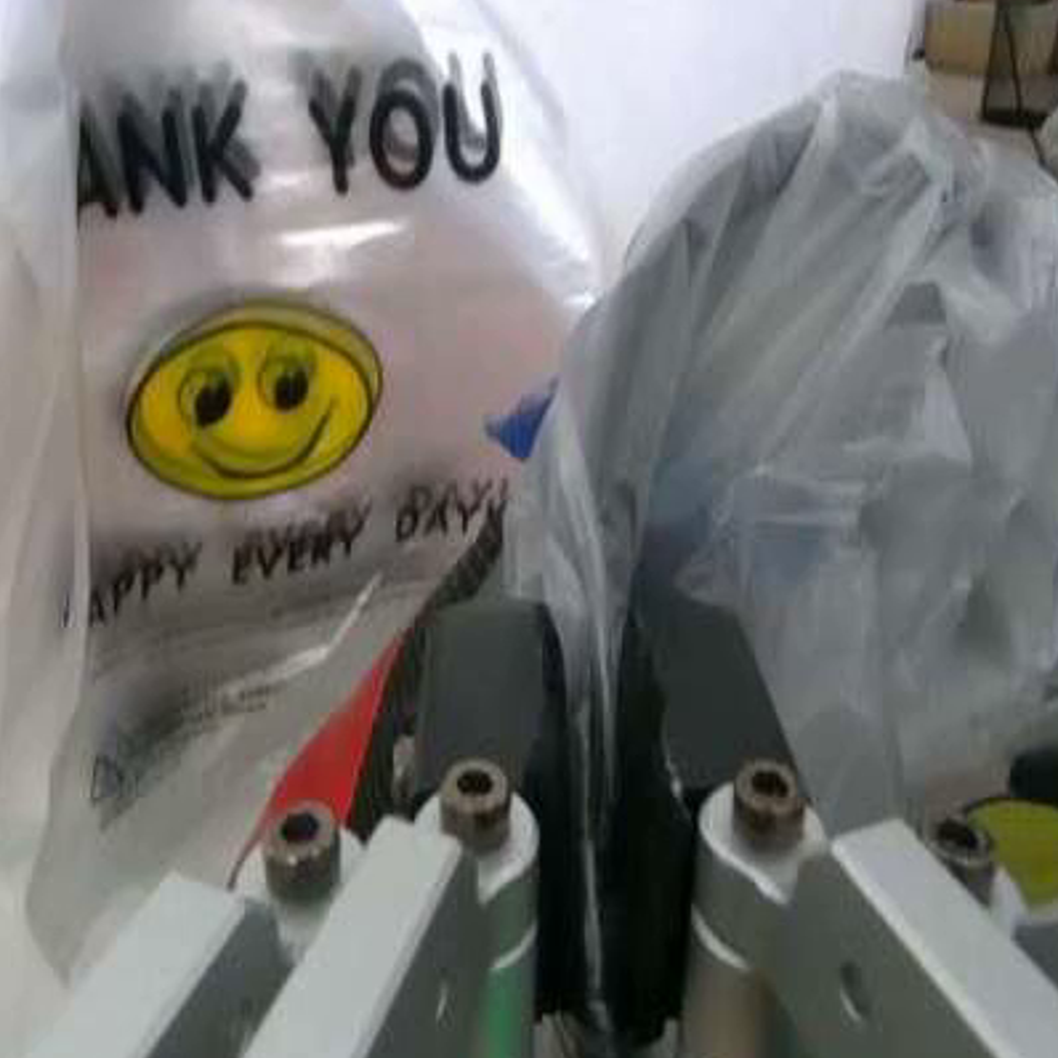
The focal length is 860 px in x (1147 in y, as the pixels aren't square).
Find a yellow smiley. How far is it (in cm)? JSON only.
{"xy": [261, 397], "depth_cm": 39.1}
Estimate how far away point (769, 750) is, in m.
0.10
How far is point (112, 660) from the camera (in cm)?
40.3
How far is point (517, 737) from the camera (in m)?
0.10
